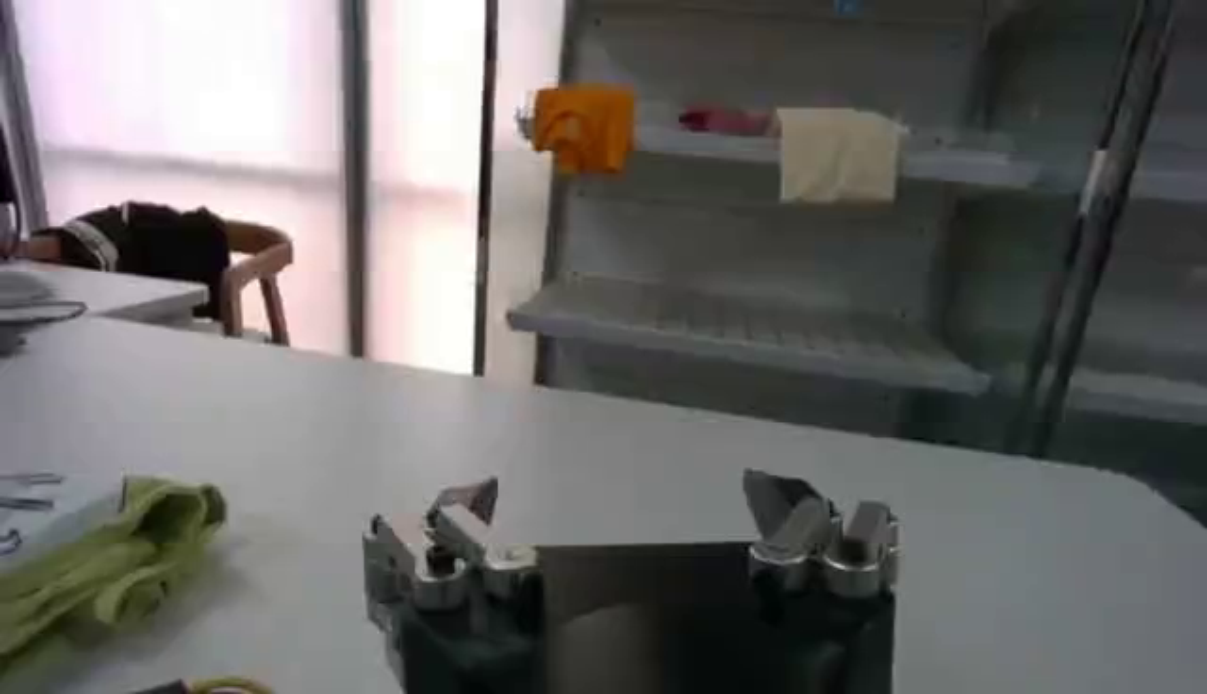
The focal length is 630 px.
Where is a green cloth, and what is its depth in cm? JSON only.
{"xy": [99, 583], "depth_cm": 30.8}
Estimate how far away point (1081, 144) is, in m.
0.94
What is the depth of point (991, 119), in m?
1.31
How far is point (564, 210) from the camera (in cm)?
153.6
